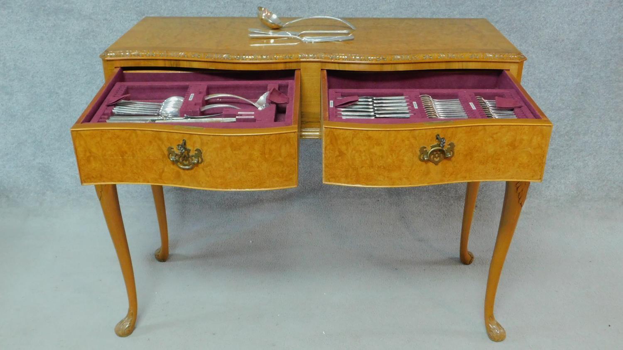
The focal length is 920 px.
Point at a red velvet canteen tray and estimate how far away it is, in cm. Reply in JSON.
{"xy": [199, 91], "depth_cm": 231.1}
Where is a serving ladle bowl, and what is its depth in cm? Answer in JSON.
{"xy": [278, 23], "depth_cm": 250.2}
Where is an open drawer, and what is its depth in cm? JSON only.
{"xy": [422, 129], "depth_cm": 204.6}
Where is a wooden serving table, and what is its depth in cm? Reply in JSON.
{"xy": [314, 118], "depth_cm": 240.0}
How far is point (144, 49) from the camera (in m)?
2.33
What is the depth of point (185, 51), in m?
2.33
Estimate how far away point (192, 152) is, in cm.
205.8
